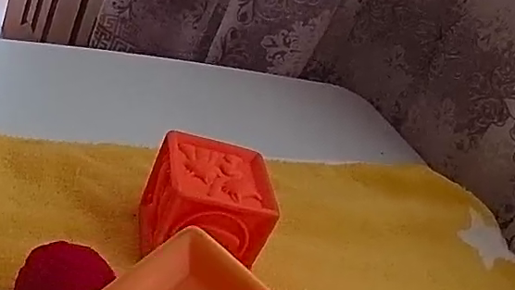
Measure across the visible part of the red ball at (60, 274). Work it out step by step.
Actual span ≈ 3.9 cm
Endpoints: (14, 283), (108, 265)
Span in the image = √((108 − 14)² + (283 − 265)²) = 96 px
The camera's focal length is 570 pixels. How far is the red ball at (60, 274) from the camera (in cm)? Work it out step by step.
Distance from the camera = focal length × actual span / span in the image = 570 × 3.9 / 96 = 23.2 cm
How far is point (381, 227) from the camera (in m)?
0.387
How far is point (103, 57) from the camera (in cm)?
45.6
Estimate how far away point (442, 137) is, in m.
0.506
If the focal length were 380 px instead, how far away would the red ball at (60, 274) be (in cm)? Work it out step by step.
Distance from the camera = focal length × actual span / span in the image = 380 × 3.9 / 96 = 15.4 cm
